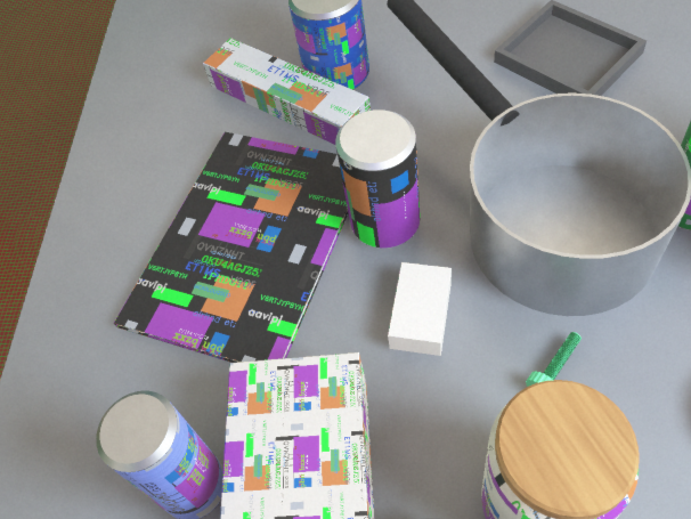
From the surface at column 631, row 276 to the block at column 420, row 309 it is 16.8 centimeters.
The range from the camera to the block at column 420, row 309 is 60.1 centimeters.
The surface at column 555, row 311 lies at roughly 60.8 centimeters from the camera.
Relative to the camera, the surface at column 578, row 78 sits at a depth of 75.1 centimeters.
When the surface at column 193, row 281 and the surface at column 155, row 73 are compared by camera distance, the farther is the surface at column 155, row 73.
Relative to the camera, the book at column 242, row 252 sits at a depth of 67.3 centimeters.
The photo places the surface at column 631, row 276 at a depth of 56.5 centimeters.
